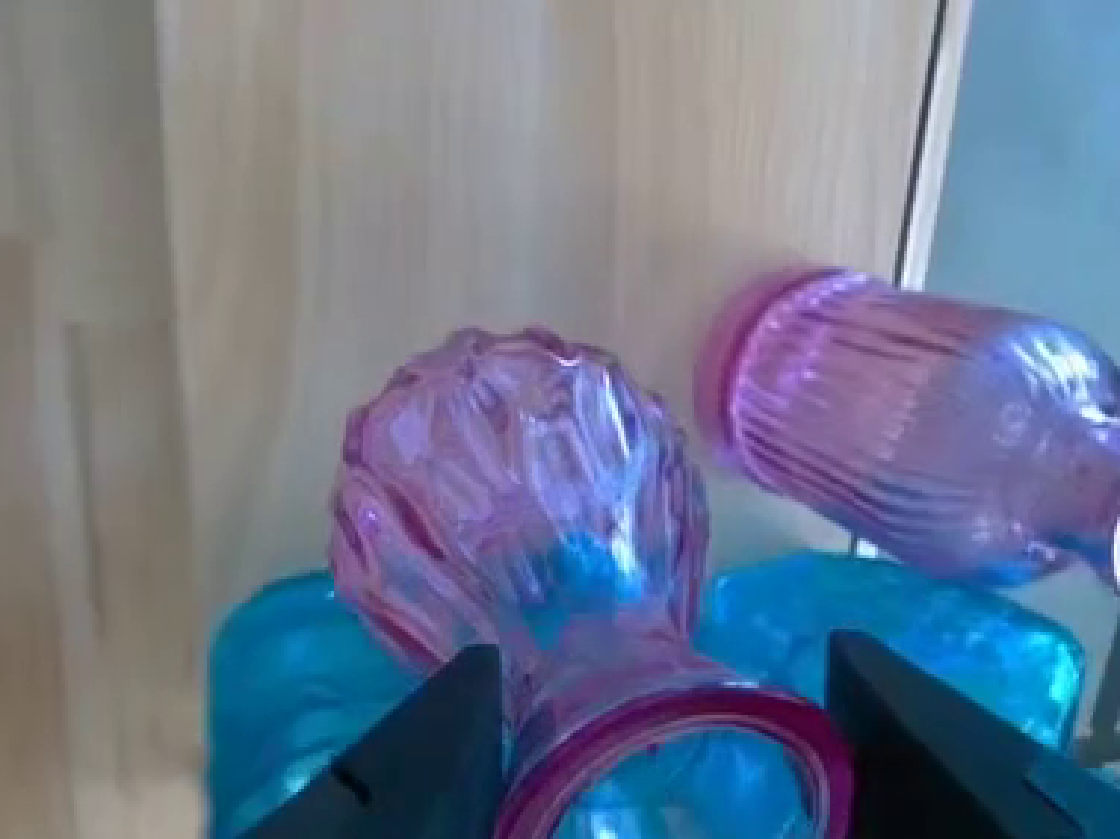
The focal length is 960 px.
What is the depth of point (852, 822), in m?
0.090
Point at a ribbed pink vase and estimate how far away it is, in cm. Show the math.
Pixel: (923, 412)
Endpoints: (933, 571), (999, 310)
Apparent size = √((999 - 933)² + (571 - 310)²) = 269 px
True size ≈ 5.9 cm
Depth = focal length × true size / apparent size = 960 × 5.9 / 269 = 21.1 cm
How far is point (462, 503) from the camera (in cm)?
13.2
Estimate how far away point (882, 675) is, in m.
0.092
